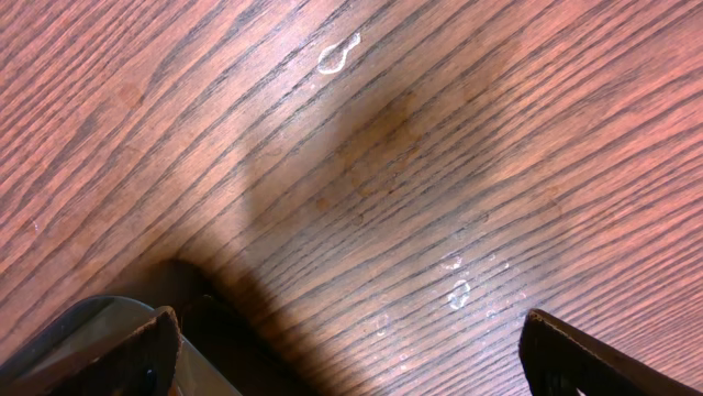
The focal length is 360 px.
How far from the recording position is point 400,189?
0.524 ft

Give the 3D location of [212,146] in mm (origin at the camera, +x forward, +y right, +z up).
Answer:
(157, -60, 22)

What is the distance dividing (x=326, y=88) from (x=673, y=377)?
9.00 inches

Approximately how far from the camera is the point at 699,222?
6.30 inches

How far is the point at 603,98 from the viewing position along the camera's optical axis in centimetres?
14.6

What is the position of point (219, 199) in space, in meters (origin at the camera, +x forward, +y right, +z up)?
(0.164, -0.059, -0.001)

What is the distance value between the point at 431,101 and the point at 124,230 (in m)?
0.154

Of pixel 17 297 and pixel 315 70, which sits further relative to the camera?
pixel 17 297

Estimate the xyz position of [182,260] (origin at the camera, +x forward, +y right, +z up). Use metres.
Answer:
(0.173, -0.081, -0.031)

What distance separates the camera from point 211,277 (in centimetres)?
17.5

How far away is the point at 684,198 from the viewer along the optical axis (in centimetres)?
15.7

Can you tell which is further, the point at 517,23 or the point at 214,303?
the point at 214,303

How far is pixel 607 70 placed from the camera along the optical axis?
143 millimetres

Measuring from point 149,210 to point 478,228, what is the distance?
15.3cm

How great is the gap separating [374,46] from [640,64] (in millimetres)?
108

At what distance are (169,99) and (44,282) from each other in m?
0.119

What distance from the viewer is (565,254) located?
6.55 inches

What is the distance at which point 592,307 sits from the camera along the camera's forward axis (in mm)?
174

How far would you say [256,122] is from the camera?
0.503 feet

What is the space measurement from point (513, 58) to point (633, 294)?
12.8 cm
